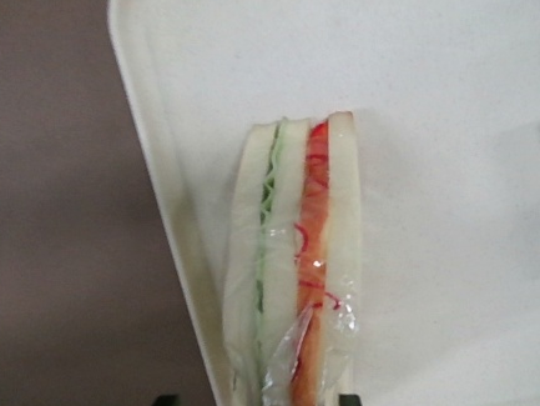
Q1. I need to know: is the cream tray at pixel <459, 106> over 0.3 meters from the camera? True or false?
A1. False

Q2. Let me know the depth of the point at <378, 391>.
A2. 0.249 meters

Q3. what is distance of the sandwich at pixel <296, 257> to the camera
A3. 0.161 meters

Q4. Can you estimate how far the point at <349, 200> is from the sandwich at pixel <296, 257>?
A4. 0.032 meters

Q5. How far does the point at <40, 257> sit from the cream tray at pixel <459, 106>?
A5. 0.216 meters

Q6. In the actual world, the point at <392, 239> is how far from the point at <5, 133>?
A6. 0.189 meters

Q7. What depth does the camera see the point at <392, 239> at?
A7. 0.232 meters

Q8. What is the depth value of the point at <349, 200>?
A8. 0.176 meters

